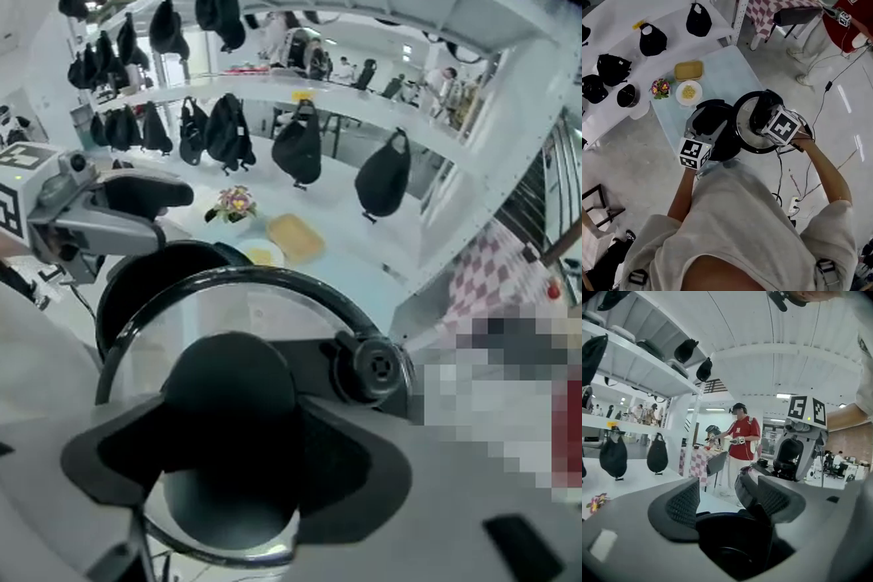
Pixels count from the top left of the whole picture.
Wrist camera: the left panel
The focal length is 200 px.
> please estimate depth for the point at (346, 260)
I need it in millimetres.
622
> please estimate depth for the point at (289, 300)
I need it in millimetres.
150
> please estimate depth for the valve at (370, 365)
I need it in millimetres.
123
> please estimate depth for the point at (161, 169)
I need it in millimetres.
859
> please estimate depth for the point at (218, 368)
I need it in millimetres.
89
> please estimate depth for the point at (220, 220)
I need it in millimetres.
626
